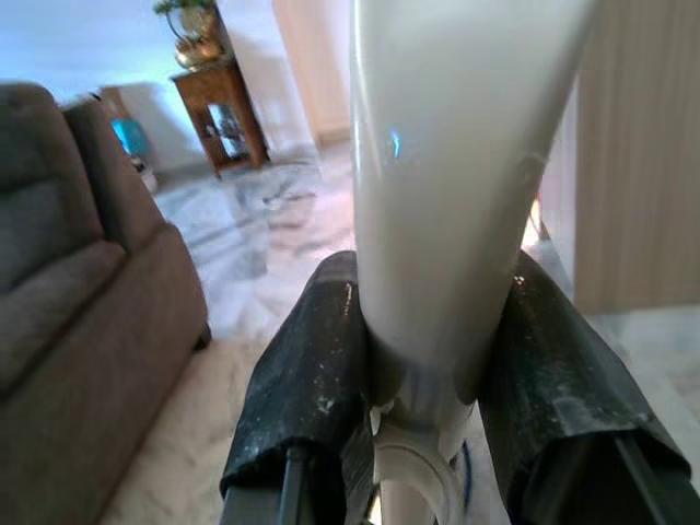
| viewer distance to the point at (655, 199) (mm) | 976 |
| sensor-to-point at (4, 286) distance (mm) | 1028 |
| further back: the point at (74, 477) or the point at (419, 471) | point at (74, 477) |
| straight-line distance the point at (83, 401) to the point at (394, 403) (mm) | 1053 |
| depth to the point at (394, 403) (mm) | 75 |
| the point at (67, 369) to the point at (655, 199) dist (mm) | 1297 |
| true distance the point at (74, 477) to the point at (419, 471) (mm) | 1067 |
